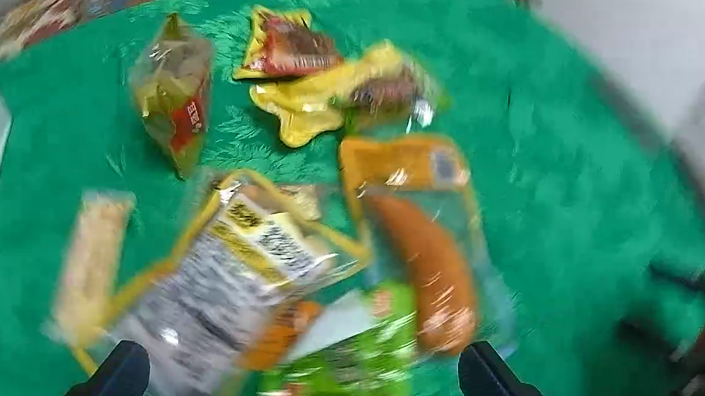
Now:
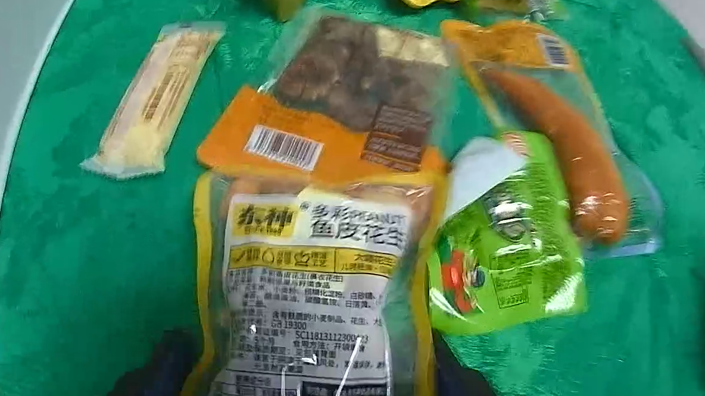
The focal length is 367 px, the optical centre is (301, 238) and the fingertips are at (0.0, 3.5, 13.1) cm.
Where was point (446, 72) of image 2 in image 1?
[316, 225]
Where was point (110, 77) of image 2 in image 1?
[47, 240]
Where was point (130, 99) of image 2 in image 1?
[68, 271]
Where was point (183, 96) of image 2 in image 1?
[110, 273]
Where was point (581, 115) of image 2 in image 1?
[448, 236]
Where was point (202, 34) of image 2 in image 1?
[117, 208]
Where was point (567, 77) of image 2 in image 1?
[448, 194]
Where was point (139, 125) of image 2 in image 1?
[80, 302]
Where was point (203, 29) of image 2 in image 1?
[117, 201]
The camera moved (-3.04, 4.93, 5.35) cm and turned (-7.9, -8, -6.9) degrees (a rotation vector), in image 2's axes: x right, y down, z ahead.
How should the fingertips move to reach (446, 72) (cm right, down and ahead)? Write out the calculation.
Same point in image 1: (316, 225)
Lens distortion: too large to triangulate
Estimated depth ≈ 15.9 cm
Right of the camera ≈ 7.2 cm
Down from the camera ≈ -8.3 cm
From the fingertips = (right, down, depth) − fingertips = (7.2, -8.3, 15.9) − (0.0, 3.5, 13.1) = (7.2, -11.8, 2.8) cm
If I closed now, would that point be between the fingertips? no
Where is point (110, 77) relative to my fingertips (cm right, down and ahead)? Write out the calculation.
Same point in image 1: (47, 240)
Lens distortion: too large to triangulate
Estimated depth ≈ 18.9 cm
Right of the camera ≈ -11.9 cm
Down from the camera ≈ -10.0 cm
From the fingertips = (right, down, depth) − fingertips = (-11.9, -10.0, 18.9) − (0.0, 3.5, 13.1) = (-11.9, -13.5, 5.8) cm
If I closed now, would that point be between the fingertips? no
